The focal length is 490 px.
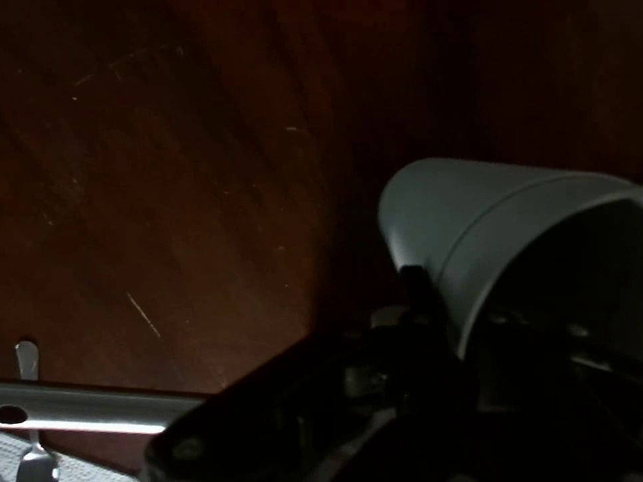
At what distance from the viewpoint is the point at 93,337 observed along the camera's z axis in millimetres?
346

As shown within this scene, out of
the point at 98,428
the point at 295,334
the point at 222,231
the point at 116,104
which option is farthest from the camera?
the point at 295,334

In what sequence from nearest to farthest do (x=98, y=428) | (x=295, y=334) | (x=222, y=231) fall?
(x=98, y=428), (x=222, y=231), (x=295, y=334)

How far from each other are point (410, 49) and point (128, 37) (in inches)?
6.47

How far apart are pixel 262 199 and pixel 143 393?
134 mm

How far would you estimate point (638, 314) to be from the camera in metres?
0.176

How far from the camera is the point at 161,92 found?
297 mm

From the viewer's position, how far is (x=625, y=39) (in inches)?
11.71

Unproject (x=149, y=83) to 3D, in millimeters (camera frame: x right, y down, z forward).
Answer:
(-101, -93, 295)

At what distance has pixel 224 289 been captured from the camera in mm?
339

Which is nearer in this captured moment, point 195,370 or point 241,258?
point 241,258

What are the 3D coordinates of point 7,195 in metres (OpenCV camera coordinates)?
(-0.194, -0.028, 0.313)

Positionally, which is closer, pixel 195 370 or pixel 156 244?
pixel 156 244

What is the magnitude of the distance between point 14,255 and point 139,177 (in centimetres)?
9.8

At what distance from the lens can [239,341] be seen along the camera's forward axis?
35.2 centimetres

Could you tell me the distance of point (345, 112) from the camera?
0.305 metres

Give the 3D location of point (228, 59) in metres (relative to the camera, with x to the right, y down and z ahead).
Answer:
(-0.054, -0.107, 0.293)

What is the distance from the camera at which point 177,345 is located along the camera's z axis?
351 mm

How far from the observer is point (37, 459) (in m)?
0.371

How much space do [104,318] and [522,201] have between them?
0.296 meters

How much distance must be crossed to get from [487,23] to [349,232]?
15.3 centimetres

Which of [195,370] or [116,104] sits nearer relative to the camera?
[116,104]
